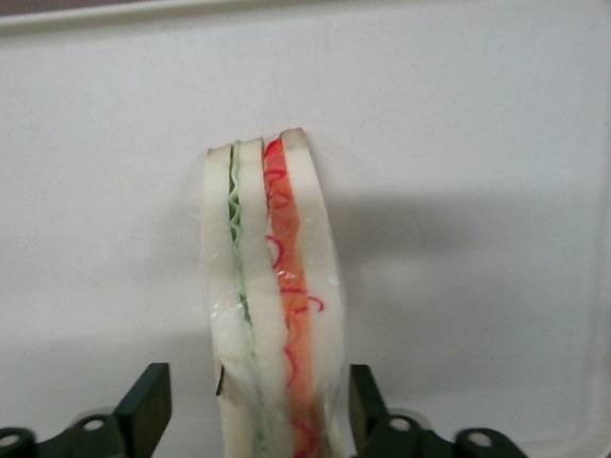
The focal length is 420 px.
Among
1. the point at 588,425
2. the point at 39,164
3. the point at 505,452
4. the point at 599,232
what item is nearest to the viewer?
the point at 505,452

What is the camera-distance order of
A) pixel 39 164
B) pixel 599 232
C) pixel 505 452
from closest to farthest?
pixel 505 452 → pixel 39 164 → pixel 599 232

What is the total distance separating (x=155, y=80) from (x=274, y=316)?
0.407ft

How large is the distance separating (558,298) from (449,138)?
0.349 ft

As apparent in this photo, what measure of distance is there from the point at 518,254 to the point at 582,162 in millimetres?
54

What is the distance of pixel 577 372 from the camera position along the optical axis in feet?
0.767

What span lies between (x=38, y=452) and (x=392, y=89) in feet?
0.623

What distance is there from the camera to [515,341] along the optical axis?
228 millimetres

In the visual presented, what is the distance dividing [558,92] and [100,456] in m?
0.232

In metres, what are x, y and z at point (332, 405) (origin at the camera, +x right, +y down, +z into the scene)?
(0.009, 0.057, 0.132)

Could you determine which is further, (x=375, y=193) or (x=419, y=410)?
(x=419, y=410)

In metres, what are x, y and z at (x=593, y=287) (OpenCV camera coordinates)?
(0.153, 0.032, 0.224)

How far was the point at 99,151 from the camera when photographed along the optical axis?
7.71 inches

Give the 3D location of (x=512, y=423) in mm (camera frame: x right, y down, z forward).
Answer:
(120, 113, 239)

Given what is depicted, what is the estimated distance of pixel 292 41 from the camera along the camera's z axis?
0.626 ft

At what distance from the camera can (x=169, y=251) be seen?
0.208 metres

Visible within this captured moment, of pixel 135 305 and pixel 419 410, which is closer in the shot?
pixel 135 305

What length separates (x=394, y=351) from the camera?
0.742 ft

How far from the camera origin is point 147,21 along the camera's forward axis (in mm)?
186

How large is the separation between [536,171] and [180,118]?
174 mm

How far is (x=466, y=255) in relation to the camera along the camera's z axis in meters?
0.217

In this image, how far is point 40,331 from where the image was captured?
21.3 centimetres

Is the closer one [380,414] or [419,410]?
[380,414]
